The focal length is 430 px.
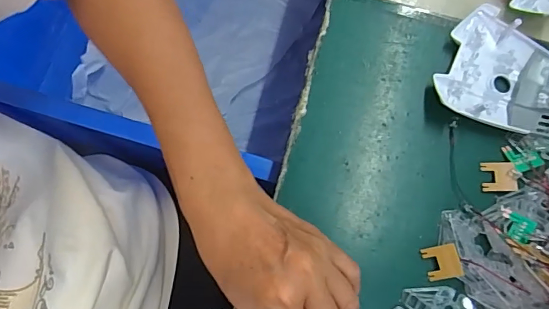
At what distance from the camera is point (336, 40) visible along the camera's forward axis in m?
0.386

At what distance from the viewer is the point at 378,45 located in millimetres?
384

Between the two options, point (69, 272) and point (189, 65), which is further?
point (69, 272)

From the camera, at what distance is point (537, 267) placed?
12.04 inches

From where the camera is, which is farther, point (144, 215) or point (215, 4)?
point (215, 4)

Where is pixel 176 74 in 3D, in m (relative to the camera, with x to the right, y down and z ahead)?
(-0.066, -0.054, 0.295)

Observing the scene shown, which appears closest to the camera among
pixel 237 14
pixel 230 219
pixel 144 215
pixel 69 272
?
pixel 230 219

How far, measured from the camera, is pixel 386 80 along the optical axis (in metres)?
0.376

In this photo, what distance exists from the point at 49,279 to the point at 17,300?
3.0 cm

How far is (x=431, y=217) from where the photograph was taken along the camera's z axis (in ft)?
1.127

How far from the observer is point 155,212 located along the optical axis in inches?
17.86

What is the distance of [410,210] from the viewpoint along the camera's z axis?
34.6cm

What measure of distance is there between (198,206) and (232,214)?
0.023 meters

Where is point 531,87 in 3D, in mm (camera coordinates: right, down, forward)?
(220, -57, 366)

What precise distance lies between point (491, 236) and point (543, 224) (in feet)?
0.125

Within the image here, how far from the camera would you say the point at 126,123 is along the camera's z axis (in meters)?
0.423

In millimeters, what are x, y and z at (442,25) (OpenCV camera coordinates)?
(153, -117, 391)

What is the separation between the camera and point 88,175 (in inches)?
16.28

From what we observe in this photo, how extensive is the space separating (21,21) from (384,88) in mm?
633

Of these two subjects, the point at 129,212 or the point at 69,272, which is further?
the point at 129,212

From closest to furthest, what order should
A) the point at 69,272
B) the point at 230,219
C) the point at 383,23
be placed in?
the point at 230,219 < the point at 69,272 < the point at 383,23

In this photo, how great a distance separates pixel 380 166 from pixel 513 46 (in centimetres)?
15.8

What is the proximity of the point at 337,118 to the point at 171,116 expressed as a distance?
0.476 feet
